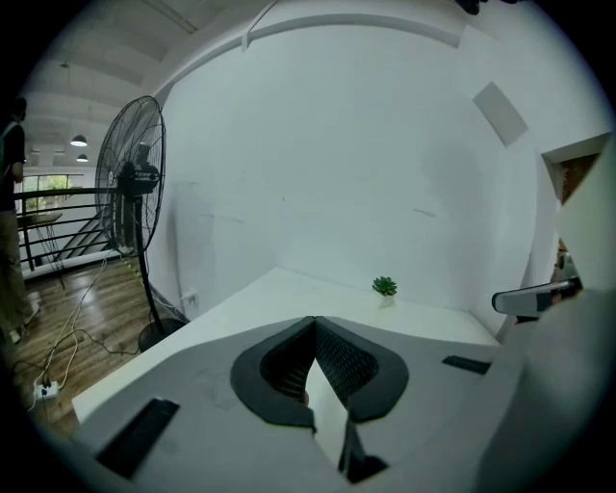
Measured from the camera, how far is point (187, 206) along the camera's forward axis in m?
0.64

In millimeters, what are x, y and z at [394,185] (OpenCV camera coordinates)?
(257, -190, 393)

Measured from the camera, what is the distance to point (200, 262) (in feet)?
2.18

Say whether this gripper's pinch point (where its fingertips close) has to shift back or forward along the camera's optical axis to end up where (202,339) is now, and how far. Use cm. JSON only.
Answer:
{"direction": "forward", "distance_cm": 6.6}

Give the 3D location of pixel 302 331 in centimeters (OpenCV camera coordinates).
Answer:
(-0.5, 5.5, 8.6)

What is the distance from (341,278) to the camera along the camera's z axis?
481 millimetres

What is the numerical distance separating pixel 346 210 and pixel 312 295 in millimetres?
277

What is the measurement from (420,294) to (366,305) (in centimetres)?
22.2

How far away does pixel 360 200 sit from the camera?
42.8 centimetres

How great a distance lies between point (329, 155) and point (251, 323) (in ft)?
1.67

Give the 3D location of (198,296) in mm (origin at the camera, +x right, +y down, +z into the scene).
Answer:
(-673, 296, 723)

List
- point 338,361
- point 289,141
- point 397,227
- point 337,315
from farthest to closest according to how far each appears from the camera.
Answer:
point 289,141
point 397,227
point 337,315
point 338,361

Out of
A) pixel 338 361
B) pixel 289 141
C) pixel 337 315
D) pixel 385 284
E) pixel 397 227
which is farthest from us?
pixel 289 141

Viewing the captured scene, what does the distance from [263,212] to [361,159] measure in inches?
15.18

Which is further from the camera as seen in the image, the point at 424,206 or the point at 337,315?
the point at 424,206

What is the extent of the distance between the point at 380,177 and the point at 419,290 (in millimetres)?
393

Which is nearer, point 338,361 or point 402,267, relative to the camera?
point 338,361

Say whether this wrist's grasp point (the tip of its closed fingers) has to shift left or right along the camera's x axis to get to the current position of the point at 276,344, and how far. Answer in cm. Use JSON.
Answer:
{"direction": "left", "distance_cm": 2.6}

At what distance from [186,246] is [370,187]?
95.3 cm

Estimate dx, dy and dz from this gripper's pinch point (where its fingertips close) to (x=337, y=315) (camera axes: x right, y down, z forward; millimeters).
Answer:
(54, 107, 210)

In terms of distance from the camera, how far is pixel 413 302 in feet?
1.40

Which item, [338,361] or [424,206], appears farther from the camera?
[424,206]

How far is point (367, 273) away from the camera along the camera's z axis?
1.496 ft

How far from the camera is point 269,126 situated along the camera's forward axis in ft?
1.50

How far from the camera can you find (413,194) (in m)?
0.38

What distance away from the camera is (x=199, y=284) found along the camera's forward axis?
699 mm

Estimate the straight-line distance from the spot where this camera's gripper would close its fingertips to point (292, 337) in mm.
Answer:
37
